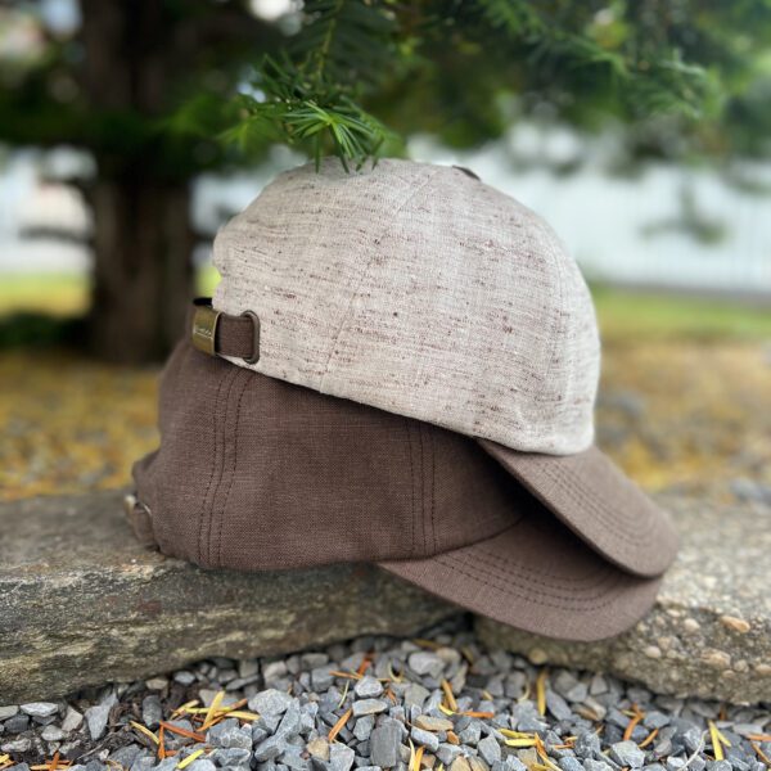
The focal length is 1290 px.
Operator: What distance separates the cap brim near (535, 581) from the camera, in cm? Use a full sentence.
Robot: The camera is separated from the cap brim near (535, 581) by 60.9 centimeters.
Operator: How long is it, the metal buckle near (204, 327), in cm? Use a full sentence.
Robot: The physical length of the metal buckle near (204, 327) comes to roughly 2.5 centimeters.
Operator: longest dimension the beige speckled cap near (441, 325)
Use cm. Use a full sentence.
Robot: Measured end to end, the beige speckled cap near (441, 325) is approximately 24.6 centimeters.
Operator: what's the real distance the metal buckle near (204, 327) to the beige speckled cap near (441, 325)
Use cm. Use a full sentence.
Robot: The straight-line distance between the metal buckle near (204, 327) and the beige speckled cap near (441, 325) is 11.6 centimeters.
